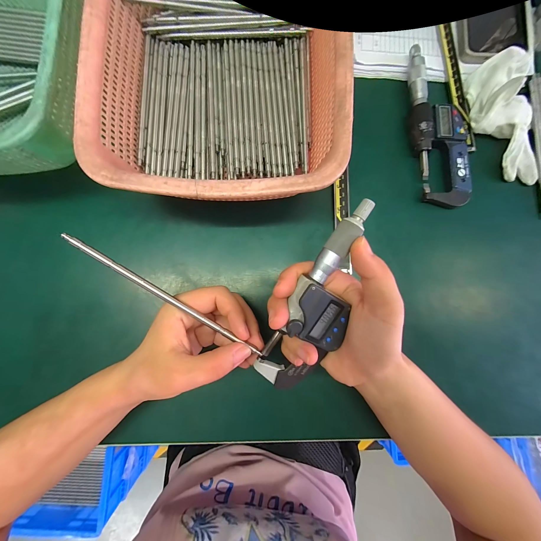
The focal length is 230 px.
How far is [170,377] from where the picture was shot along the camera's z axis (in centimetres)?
15.4

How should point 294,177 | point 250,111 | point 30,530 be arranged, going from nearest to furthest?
point 294,177
point 250,111
point 30,530

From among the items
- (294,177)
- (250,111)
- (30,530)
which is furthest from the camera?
(30,530)

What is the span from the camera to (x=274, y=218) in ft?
0.821

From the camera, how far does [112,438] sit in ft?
0.694

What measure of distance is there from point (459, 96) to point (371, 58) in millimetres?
110

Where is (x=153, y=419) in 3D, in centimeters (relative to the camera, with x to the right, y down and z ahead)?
(-11.4, 14.6, 22.3)

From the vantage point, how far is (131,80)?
9.08 inches

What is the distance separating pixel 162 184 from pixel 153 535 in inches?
11.31

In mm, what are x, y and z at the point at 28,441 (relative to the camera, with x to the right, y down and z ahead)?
(-179, 126, 169)

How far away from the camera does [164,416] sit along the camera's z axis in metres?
0.225

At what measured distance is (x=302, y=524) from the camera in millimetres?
210

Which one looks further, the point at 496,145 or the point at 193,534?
the point at 496,145

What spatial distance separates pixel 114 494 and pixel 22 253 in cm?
74.8

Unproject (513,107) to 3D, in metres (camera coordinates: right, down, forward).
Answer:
(0.261, -0.174, 0.244)

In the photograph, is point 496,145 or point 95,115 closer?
point 95,115

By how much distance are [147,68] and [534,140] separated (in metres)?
0.432

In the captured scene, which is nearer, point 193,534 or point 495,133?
point 193,534

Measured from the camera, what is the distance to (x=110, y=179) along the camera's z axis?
0.176 m

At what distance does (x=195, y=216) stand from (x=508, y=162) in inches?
13.57

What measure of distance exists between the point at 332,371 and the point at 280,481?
18.1cm

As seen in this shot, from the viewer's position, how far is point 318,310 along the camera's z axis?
0.167 metres

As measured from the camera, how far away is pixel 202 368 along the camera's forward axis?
0.158 meters
